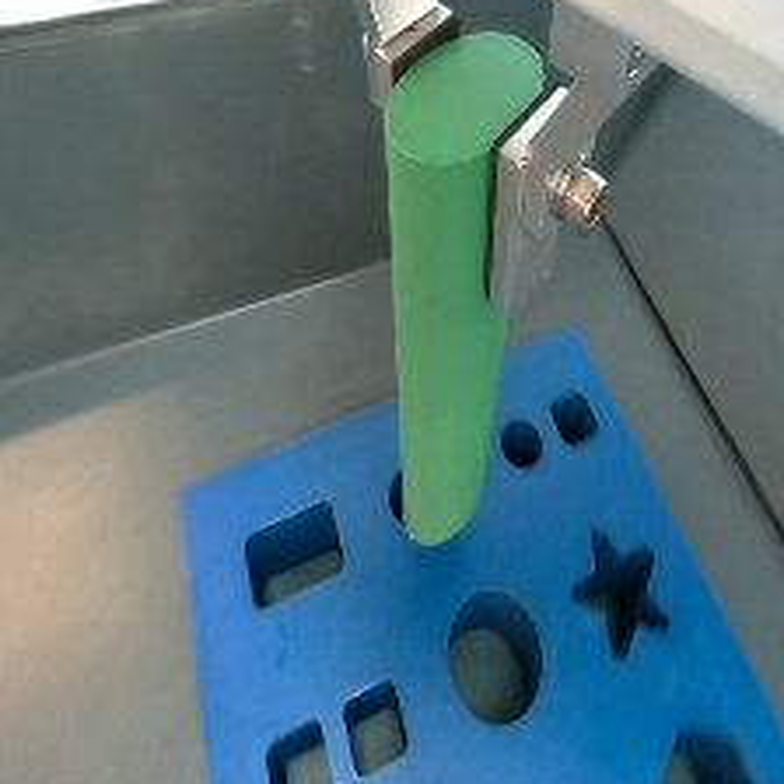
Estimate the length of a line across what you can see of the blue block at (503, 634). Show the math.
Physical size ≈ 22.8 cm
Edge pixels: (206, 754), (690, 559)
Size in pixels = √((690 − 206)² + (754 − 559)²) = 522 px
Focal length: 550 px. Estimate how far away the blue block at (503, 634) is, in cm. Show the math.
Depth = focal length × physical size ÷ size in pixels = 550 × 22.8 ÷ 522 = 24.0 cm
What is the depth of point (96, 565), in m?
0.298
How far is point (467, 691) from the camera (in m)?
0.279
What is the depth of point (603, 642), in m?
0.248
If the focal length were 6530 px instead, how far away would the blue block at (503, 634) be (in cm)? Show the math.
Depth = focal length × physical size ÷ size in pixels = 6530 × 22.8 ÷ 522 = 285.2 cm
